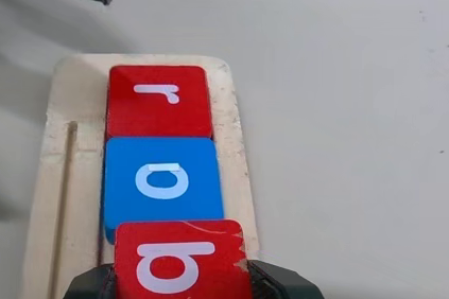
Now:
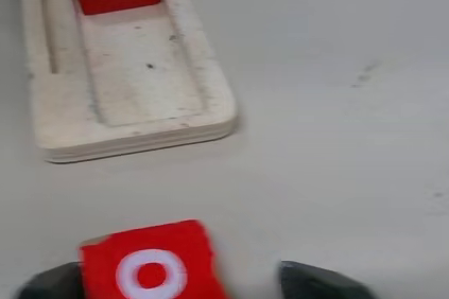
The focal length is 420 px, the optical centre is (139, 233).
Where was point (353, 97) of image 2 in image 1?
out of view
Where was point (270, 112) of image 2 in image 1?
out of view
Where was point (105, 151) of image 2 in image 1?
out of view
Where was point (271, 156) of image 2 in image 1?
out of view
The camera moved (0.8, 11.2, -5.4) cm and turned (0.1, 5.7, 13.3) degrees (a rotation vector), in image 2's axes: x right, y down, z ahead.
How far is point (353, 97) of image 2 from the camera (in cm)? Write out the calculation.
Same point in image 1: out of view, so can't triangulate
Depth by eye ≈ 13.2 cm
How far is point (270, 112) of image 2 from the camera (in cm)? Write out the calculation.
Same point in image 1: out of view, so can't triangulate
Depth by eye ≈ 12.9 cm
